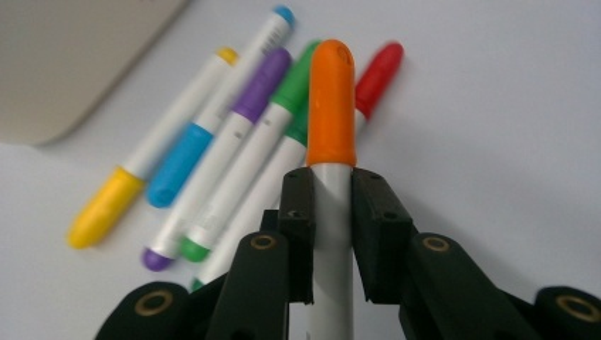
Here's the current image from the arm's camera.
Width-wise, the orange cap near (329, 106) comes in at 1.6 cm.
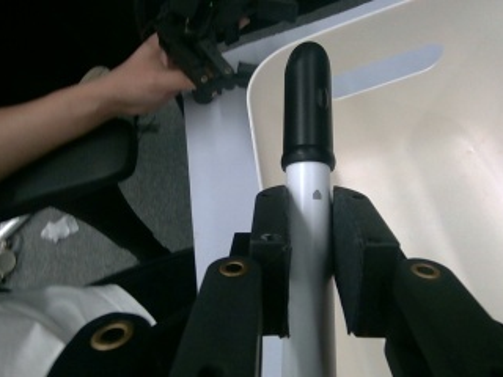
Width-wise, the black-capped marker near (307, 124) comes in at 1.5 cm.
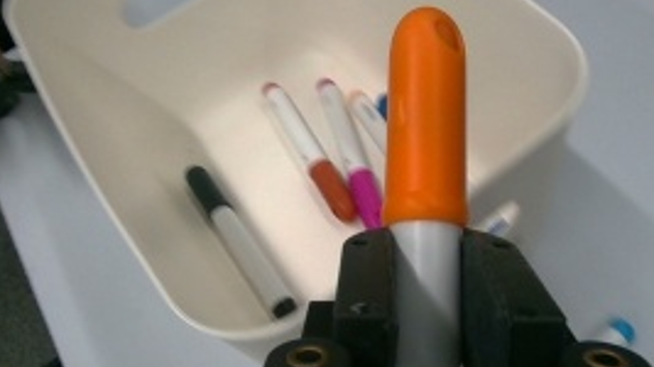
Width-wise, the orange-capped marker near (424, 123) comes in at 1.6 cm.
